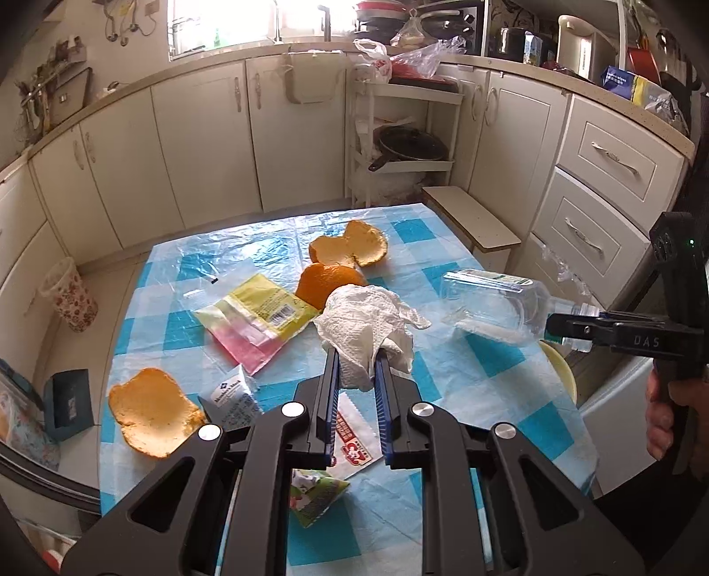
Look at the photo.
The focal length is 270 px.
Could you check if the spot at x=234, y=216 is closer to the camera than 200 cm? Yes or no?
Yes.
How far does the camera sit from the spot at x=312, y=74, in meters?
About 0.661 m.
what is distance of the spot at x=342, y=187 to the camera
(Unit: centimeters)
About 114.1 cm.
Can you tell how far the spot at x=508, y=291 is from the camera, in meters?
About 0.205 m.
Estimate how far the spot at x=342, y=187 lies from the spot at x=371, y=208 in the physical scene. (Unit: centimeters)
About 75.7 cm.
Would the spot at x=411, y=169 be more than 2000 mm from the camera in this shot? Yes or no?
No.
